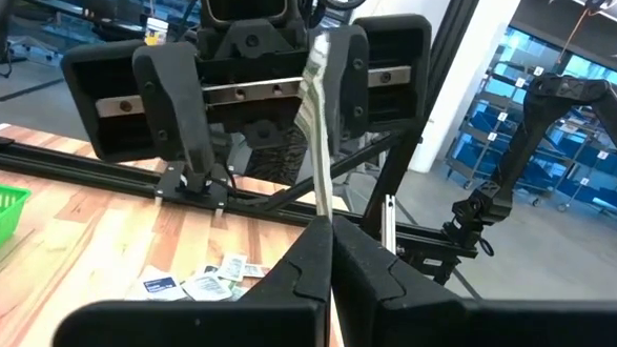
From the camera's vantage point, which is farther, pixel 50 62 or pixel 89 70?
pixel 50 62

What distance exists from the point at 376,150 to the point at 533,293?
2615mm

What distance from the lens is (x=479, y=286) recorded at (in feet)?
7.855

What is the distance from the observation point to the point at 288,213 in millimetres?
665

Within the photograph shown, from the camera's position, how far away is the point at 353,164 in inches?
25.07

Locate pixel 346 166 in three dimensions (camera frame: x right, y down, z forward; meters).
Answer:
(0.070, -0.013, 0.638)

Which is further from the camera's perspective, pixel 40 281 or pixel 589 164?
pixel 589 164

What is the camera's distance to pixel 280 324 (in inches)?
1.37

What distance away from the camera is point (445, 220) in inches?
127.74

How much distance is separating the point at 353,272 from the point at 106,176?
2.073ft

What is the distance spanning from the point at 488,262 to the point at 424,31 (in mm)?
3076

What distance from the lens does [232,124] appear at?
0.652 feet

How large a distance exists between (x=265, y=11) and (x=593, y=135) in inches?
223.96

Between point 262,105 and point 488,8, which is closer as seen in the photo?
point 262,105

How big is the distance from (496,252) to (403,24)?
336.5cm

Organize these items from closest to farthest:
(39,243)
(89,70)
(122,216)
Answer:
(89,70) < (39,243) < (122,216)

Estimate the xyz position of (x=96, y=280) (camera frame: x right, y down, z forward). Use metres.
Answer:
(-0.253, 0.127, 0.395)

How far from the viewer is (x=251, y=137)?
8.00 inches

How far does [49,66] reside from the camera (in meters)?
3.924

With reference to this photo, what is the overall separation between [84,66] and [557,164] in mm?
5671

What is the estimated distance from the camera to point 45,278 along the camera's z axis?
37.6 cm

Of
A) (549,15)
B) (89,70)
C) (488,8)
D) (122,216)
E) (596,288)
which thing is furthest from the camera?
(549,15)

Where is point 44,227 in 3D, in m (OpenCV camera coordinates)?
(-0.359, 0.074, 0.449)
